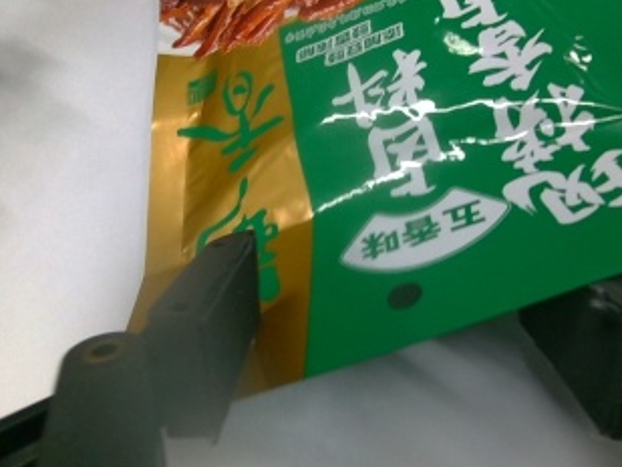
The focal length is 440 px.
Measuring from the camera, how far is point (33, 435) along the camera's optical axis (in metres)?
0.065

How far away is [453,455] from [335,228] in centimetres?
5.7

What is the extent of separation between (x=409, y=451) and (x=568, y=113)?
3.21 inches

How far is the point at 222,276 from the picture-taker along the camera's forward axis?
3.27 inches

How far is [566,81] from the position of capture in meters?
0.088

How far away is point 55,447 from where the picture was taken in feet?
0.170

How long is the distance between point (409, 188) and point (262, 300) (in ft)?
0.134

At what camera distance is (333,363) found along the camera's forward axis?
0.300ft

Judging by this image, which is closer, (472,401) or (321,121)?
(472,401)

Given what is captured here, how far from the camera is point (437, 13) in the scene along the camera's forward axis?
13.3 centimetres

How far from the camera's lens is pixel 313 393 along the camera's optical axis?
108mm

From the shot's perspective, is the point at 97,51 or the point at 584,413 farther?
the point at 97,51

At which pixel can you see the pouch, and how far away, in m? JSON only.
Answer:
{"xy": [449, 174], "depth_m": 0.092}

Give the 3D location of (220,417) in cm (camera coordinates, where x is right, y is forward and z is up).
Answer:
(-1.6, 8.0, -3.3)

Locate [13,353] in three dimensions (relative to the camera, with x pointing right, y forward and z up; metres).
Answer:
(-0.101, 0.159, -0.041)

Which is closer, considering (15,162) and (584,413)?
(584,413)

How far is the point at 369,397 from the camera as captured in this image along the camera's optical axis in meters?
0.106

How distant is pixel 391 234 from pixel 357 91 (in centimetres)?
5.8
